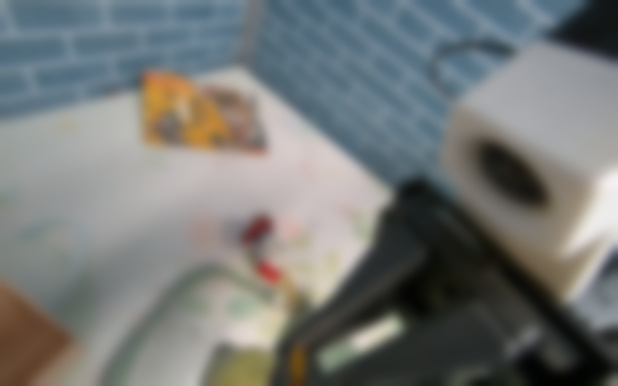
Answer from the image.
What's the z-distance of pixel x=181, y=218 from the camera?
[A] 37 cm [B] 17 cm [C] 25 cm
[A]
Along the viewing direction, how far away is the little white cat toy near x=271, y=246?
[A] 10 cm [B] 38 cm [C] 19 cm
[B]
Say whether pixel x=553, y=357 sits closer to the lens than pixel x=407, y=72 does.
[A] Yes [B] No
[A]
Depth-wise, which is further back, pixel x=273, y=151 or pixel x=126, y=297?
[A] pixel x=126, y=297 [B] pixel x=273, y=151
[B]
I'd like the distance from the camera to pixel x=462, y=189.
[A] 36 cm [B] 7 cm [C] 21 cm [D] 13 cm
[B]
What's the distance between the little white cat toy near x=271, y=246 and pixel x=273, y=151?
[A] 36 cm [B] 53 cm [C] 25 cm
[C]
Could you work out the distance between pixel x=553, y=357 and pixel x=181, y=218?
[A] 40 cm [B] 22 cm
[A]
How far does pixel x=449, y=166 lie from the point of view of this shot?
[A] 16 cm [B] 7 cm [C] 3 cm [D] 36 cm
[B]
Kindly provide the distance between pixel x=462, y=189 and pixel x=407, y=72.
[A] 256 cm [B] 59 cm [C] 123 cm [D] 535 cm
[B]
